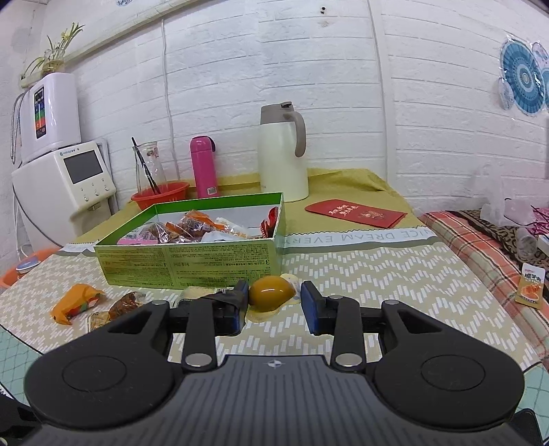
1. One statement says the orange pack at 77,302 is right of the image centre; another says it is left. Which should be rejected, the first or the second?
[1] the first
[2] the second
[1]
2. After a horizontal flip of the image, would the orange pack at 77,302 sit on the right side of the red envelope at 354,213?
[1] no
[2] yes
[2]
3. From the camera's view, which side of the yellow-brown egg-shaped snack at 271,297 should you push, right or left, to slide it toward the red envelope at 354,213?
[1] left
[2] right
[1]
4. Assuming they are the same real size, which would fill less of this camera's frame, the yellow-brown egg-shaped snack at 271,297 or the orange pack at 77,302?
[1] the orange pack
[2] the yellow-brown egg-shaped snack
[1]
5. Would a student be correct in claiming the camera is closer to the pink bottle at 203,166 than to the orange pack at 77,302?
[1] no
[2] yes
[1]
